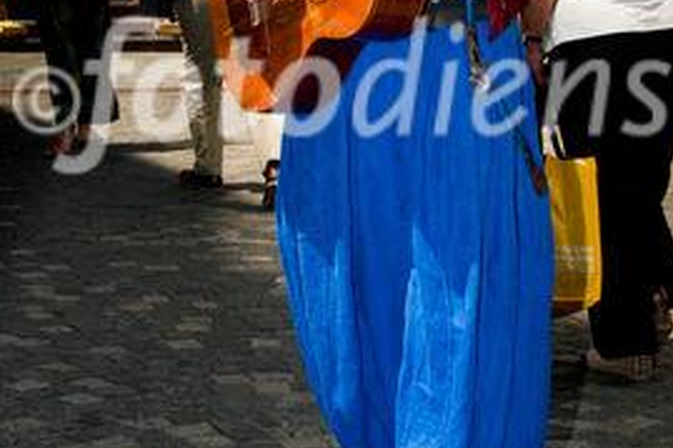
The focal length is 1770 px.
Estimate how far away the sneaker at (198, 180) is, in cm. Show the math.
Opposite edges: (178, 174), (222, 186)
Physical size parallel to the image plane ≈ 24.0 cm
Apparent size = √((222 - 178)² + (186 - 174)²) = 46 px
Distance = focal length · physical size / apparent size = 1770 · 24.0 / 46 = 923.5 cm
